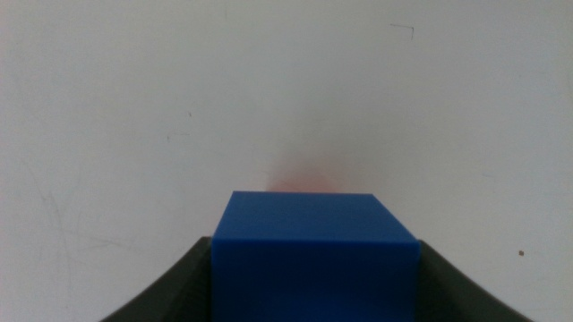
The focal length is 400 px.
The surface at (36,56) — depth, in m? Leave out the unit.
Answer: 0.240
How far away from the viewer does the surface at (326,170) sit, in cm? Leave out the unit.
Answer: 24.3
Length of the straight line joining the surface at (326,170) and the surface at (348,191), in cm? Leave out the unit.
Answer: 1.9
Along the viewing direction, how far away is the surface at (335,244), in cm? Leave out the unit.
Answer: 12.1
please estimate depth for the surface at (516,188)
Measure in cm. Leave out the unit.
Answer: 24.6
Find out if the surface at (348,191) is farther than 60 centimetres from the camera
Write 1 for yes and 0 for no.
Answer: 0
